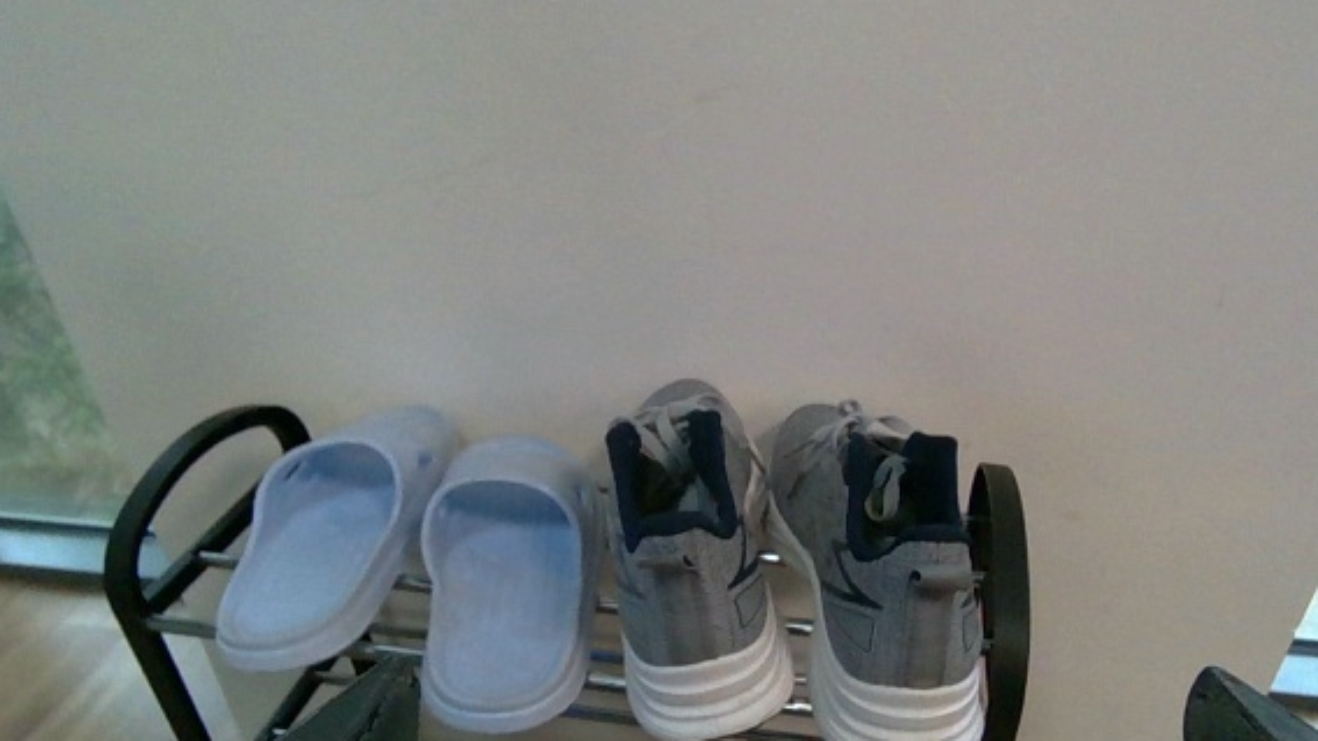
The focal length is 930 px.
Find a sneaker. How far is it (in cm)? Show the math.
Position in the image: (710, 674)
Opposite edges: (617, 571), (757, 551)
Span in the image = √((757 − 617)² + (571 − 551)²) = 141 px
Physical span ≈ 6.5 cm
Distance = focal length × physical span / span in the image = 930 × 6.5 / 141 = 42.9 cm
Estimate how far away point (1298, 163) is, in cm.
45.9
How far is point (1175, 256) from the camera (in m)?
0.489
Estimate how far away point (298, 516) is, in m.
0.527
